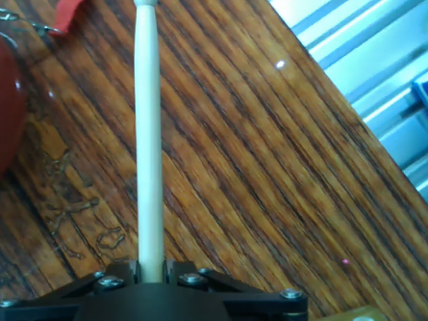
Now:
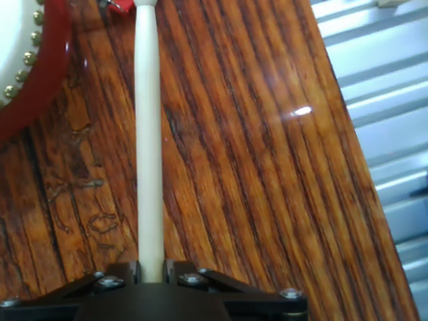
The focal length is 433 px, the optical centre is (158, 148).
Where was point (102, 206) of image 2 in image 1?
[105, 223]
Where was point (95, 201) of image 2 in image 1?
[97, 220]
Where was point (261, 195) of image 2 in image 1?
[253, 163]
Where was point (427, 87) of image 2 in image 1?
[382, 6]
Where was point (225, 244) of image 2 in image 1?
[234, 221]
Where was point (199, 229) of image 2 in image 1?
[204, 215]
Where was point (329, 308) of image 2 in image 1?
[356, 252]
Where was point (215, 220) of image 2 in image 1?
[217, 201]
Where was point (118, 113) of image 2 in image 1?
[91, 129]
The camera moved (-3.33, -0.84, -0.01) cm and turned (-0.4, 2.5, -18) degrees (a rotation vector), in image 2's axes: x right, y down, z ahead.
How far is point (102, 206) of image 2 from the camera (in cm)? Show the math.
Same point in image 1: (105, 223)
Lens distortion: small
With the camera's turn undone = (105, 223) rotated by (0.4, -2.5, 18) degrees = (66, 197)
Parallax in x = 66 - 102 = -36 px
Pixels from centre = 66 - 158 = -92 px
Depth = (focal length × move right - pixels from centre × move ahead) / parallax = (433 × (-3.33) - (-92) × (-0.01)) / (-36) = (-1441.89 - 0.92) / (-36) = -1442.81 / (-36) = 40.1 cm
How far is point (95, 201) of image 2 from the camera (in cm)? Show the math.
Same point in image 1: (97, 220)
Lens distortion: small
With the camera's turn undone = (97, 220) rotated by (0.4, -2.5, 18) degrees = (59, 192)
Parallax in x = 59 - 95 = -36 px
Pixels from centre = 59 - 158 = -99 px
Depth = (focal length × move right - pixels from centre × move ahead) / parallax = (433 × (-3.33) - (-99) × (-0.01)) / (-36) = (-1441.89 - 0.99) / (-36) = -1442.88 / (-36) = 40.1 cm
